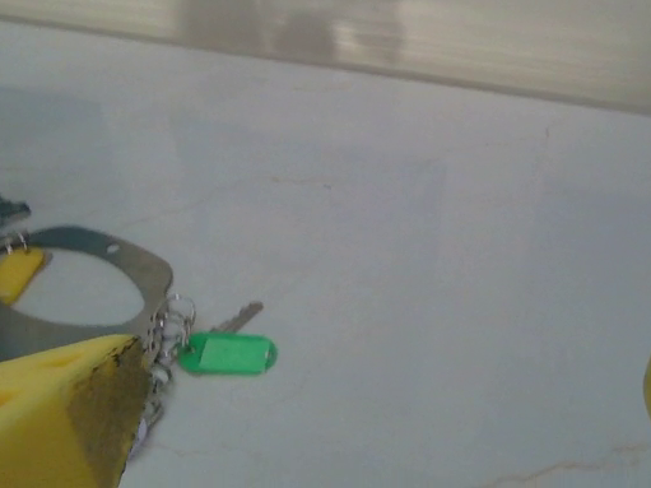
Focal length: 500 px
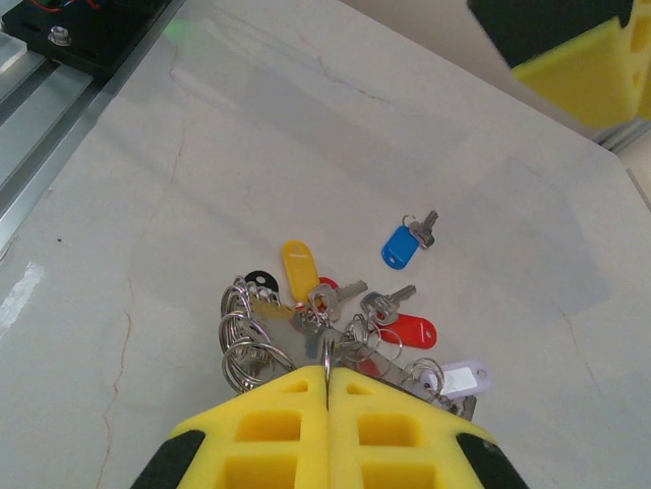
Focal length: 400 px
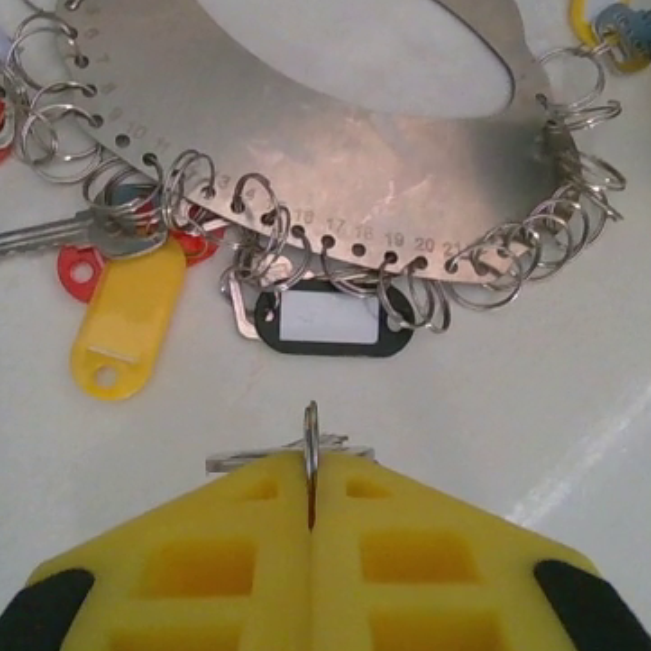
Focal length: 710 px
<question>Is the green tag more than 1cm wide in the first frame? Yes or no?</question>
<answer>Yes</answer>
